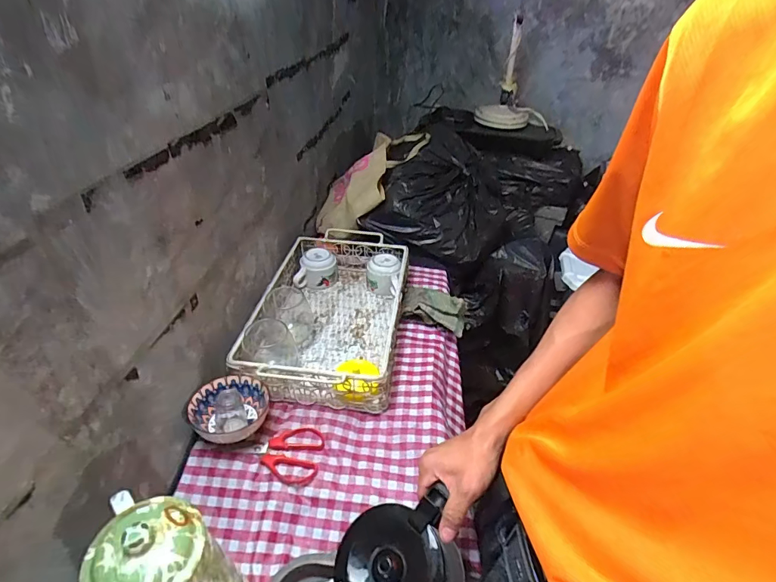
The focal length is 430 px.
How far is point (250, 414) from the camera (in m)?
0.59
